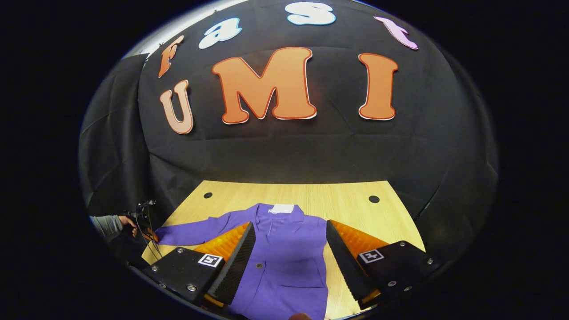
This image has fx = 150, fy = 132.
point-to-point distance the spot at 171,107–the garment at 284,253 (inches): 33.0
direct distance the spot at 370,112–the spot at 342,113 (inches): 4.2
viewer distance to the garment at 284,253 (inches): 13.9
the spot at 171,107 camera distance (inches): 18.6
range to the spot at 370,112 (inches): 16.0
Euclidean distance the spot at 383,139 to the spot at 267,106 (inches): 18.4
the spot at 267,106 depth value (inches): 17.7
